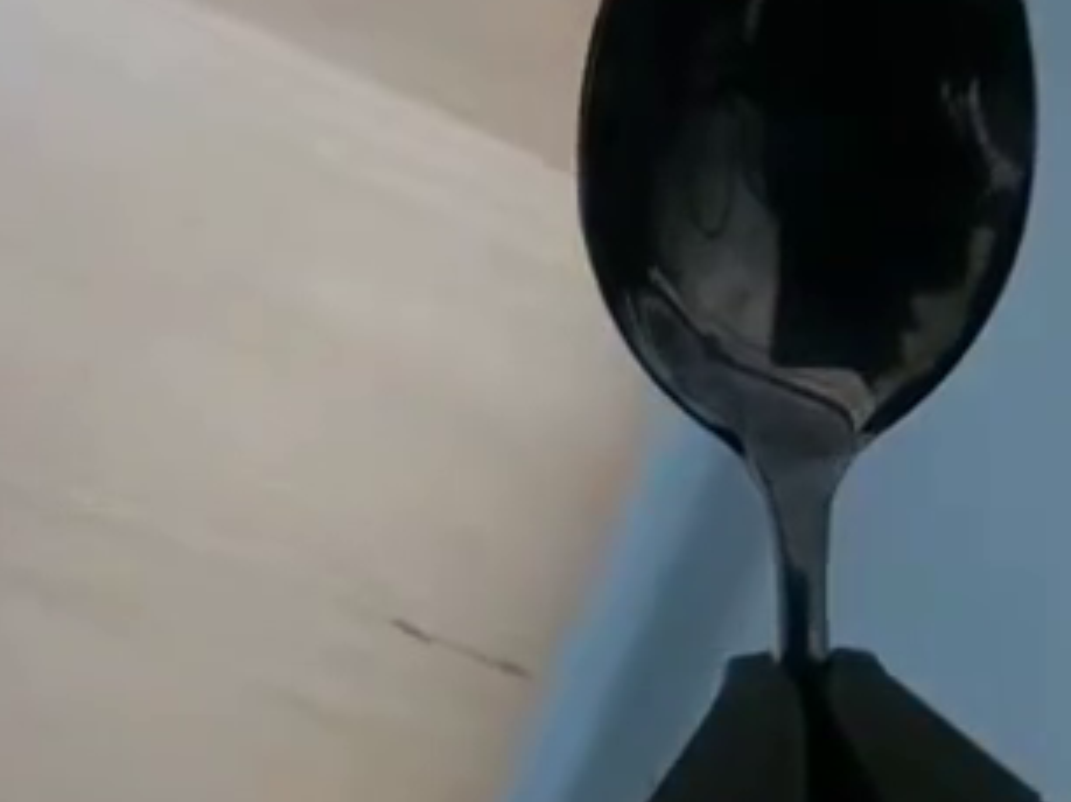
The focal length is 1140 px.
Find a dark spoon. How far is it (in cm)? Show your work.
Pixel: (806, 117)
Endpoints: (603, 292), (999, 292)
Apparent span = 999 - 603 = 396 px
Real span ≈ 3.3 cm
Depth = focal length · real span / apparent span = 1140 · 3.3 / 396 = 9.5 cm
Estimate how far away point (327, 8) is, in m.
0.169
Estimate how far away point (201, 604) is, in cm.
17.4
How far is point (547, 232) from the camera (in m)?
0.170
